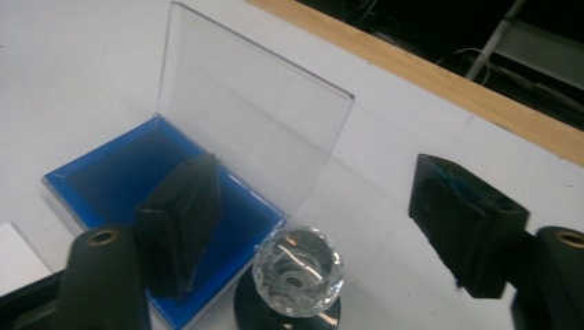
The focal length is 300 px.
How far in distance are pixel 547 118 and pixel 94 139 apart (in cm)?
45.9

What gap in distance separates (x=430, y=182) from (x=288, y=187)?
0.109 meters

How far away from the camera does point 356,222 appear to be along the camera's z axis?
0.205 metres

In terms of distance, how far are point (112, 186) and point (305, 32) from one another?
0.287 m

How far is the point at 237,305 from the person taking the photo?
14.5 centimetres

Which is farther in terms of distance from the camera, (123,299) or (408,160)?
(408,160)

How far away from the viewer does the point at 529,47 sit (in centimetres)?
129.4

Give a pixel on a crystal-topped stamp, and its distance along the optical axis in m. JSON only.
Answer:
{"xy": [296, 266], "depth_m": 0.109}

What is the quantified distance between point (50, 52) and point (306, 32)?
0.274m

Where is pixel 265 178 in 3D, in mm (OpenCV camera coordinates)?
(-17, 9, 195)

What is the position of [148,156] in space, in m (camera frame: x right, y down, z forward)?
(-0.099, -0.006, 0.206)

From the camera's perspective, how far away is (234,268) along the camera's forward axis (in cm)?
16.1

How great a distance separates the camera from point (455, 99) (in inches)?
13.50

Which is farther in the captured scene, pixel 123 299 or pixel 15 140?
pixel 15 140

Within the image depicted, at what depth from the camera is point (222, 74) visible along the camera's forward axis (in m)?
0.188

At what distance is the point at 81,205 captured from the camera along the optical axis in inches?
6.95

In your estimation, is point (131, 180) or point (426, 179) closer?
point (426, 179)

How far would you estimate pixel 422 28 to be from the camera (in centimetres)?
166.1
